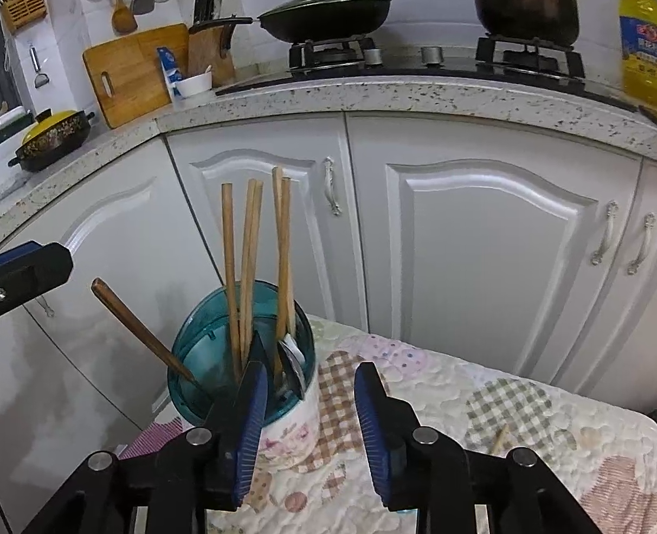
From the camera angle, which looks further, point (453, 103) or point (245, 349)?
point (453, 103)

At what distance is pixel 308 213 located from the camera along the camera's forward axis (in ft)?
2.04

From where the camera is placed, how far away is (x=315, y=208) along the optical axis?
605mm

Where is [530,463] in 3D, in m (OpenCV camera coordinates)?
(0.055, 0.051, 0.065)

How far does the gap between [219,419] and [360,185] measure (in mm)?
487

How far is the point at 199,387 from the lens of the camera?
24.2cm

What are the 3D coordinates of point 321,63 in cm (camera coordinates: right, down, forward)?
(-0.8, -45.7, 65.0)

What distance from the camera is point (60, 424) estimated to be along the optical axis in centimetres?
50.6

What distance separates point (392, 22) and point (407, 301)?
31.29 inches

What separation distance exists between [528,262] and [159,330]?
82.1 centimetres

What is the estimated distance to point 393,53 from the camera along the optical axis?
83.5 cm

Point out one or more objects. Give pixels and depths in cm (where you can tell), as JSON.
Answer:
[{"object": "metal spoon", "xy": [291, 370], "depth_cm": 21.5}, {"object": "short dark wooden handle", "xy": [140, 329]}]

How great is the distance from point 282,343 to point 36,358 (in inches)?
24.27

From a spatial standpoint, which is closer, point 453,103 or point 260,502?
point 260,502

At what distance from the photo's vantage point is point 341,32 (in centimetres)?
59.4

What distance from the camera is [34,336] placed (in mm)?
454

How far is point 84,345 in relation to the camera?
1.853 feet
